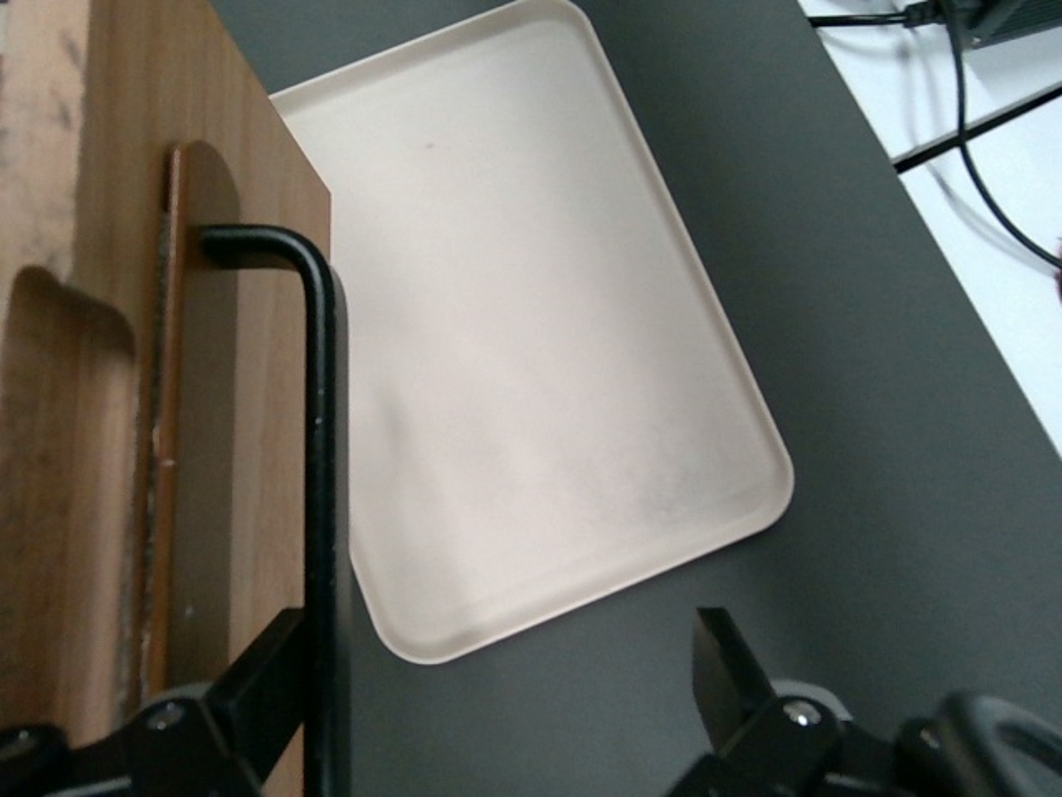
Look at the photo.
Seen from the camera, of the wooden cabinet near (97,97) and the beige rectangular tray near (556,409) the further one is the beige rectangular tray.
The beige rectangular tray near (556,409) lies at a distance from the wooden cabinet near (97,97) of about 30.7 centimeters.
